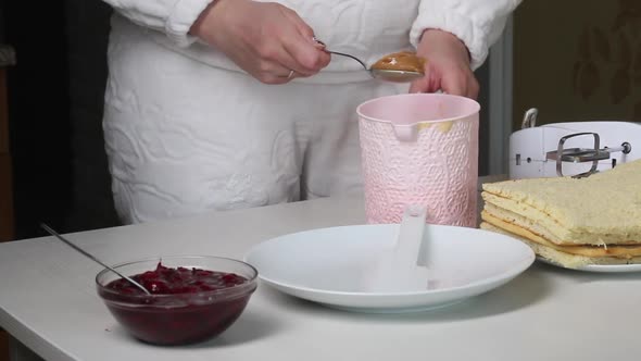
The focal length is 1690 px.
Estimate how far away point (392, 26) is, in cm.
225.7
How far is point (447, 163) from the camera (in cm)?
186.9
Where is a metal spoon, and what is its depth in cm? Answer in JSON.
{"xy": [91, 257], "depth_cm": 163.0}
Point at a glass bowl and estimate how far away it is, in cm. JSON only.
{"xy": [179, 306], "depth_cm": 154.5}
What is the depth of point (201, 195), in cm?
225.6
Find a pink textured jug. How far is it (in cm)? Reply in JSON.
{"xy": [420, 157], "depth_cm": 185.7}
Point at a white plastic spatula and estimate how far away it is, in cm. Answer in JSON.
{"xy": [402, 259], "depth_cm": 173.4}
